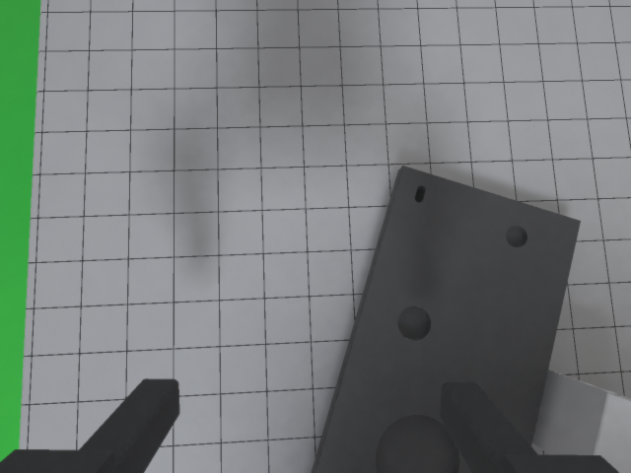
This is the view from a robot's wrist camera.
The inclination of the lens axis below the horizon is 83°.
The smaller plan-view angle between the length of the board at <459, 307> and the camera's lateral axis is 73°.
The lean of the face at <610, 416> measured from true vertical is 90°.
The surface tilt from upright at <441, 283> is 90°.
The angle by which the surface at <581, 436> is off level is 90°.
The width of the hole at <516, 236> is 1 cm.
